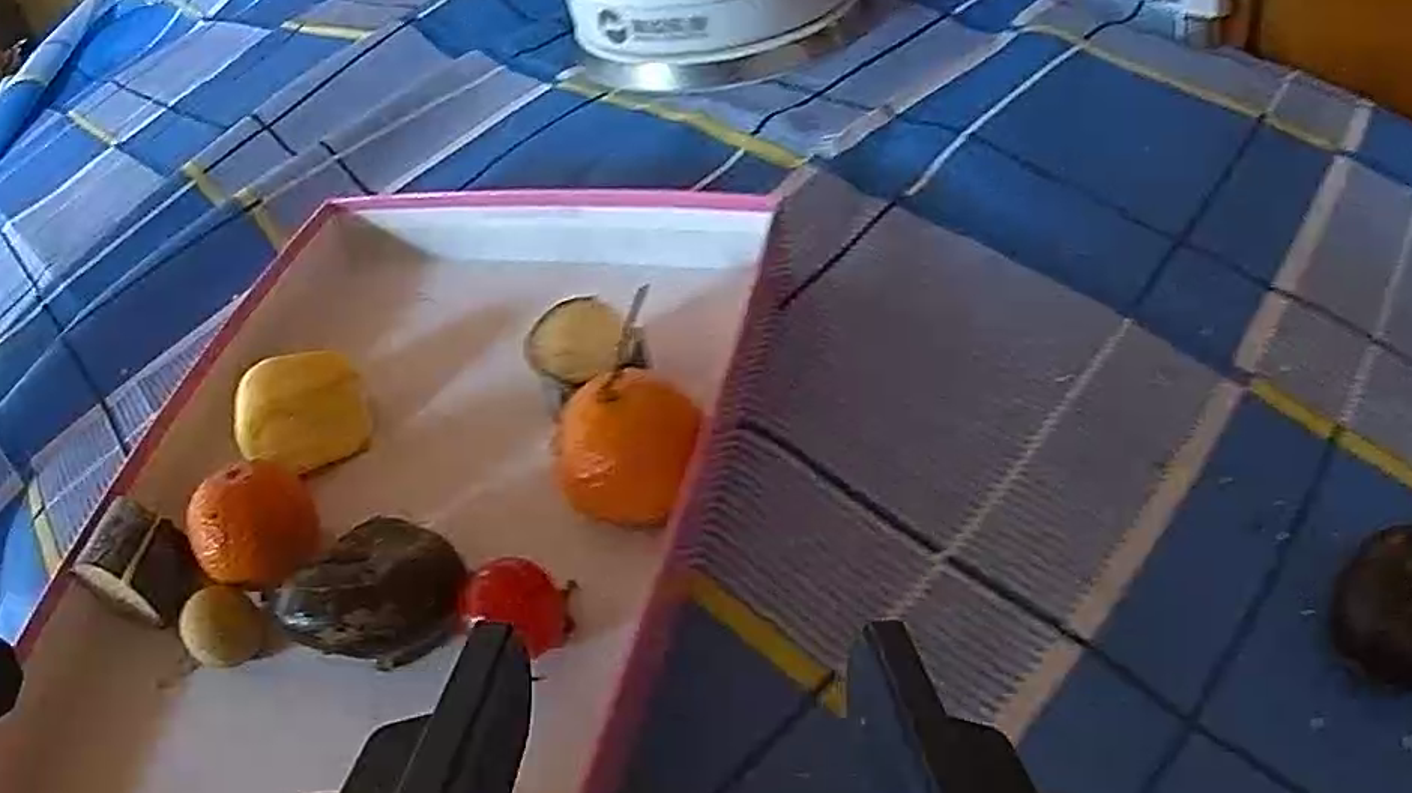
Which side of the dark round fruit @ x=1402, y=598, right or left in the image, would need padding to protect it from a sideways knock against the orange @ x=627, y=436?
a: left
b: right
a: left
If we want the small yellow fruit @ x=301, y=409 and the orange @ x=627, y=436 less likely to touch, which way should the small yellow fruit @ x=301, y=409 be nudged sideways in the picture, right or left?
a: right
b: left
b: left
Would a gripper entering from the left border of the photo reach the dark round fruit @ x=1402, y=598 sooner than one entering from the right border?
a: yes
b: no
b: no
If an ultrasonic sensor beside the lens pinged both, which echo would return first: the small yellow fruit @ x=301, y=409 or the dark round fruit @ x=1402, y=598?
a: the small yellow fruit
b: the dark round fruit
b: the dark round fruit
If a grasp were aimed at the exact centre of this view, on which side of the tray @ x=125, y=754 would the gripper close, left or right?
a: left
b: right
b: right
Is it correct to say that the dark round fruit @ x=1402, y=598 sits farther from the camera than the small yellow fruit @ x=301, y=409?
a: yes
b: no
b: no
